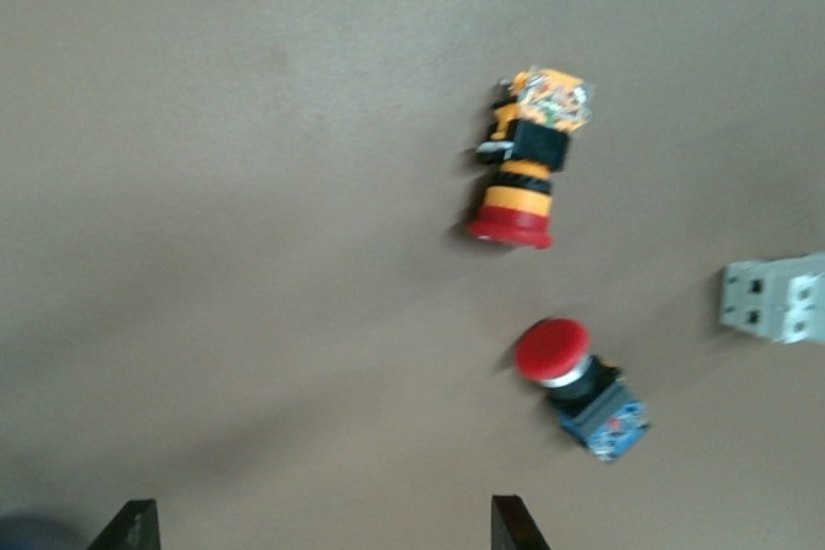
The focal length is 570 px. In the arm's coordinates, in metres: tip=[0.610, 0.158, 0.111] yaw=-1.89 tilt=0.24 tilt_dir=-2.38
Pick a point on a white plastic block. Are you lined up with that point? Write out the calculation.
White plastic block: at (776, 300)
Spot straight below the gripper: (288, 373)
Error right in the image ≈ 0.253 m
Error up in the image ≈ 0.029 m
Image right, in the arm's axes = (cos(yaw), sin(yaw)) = (cos(-1.89), sin(-1.89)) = (-0.314, -0.949)
Image up, in the arm's axes = (-sin(yaw), cos(yaw)) = (0.949, -0.314)
Move = error right × image right + error up × image up = 0.253 × (-0.314, -0.949) + 0.029 × (0.949, -0.314) = (-0.052, -0.249) m
New position = tip + move = (0.610, 0.158) + (-0.052, -0.249) = (0.558, -0.091) m
Length of the move = √((-0.052)² + (-0.249)²) = 0.254 m
Lined up (within 0.02 m)? 0.254 ≥ 0.02, so no
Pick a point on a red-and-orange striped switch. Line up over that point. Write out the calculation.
Red-and-orange striped switch: at (523, 175)
Spot straight below the gripper: (288, 373)
Error right in the image ≈ 0.106 m
Error up in the image ≈ 0.094 m
Image right, in the arm's axes = (cos(yaw), sin(yaw)) = (cos(-1.89), sin(-1.89)) = (-0.314, -0.949)
Image up, in the arm's axes = (-sin(yaw), cos(yaw)) = (0.949, -0.314)
Move = error right × image right + error up × image up = 0.106 × (-0.314, -0.949) + 0.094 × (0.949, -0.314) = (0.056, -0.130) m
New position = tip + move = (0.610, 0.158) + (0.056, -0.130) = (0.666, 0.028) m
Length of the move = √(0.056² + (-0.130)²) = 0.142 m
Already lined up (within 0.02 m)? 0.142 ≥ 0.02, so no
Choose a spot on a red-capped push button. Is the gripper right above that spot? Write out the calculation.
Red-capped push button: at (578, 383)
Spot straight below the gripper: (288, 373)
Error right in the image ≈ 0.142 m
Error up in the image ≈ -0.008 m
Image right, in the arm's axes = (cos(yaw), sin(yaw)) = (cos(-1.89), sin(-1.89)) = (-0.314, -0.949)
Image up, in the arm's axes = (-sin(yaw), cos(yaw)) = (0.949, -0.314)
Move = error right × image right + error up × image up = 0.142 × (-0.314, -0.949) + (-0.008) × (0.949, -0.314) = (-0.052, -0.132) m
New position = tip + move = (0.610, 0.158) + (-0.052, -0.132) = (0.558, 0.026) m
Length of the move = √((-0.052)² + (-0.132)²) = 0.142 m
Lined up (within 0.02 m)? 0.142 ≥ 0.02, so no
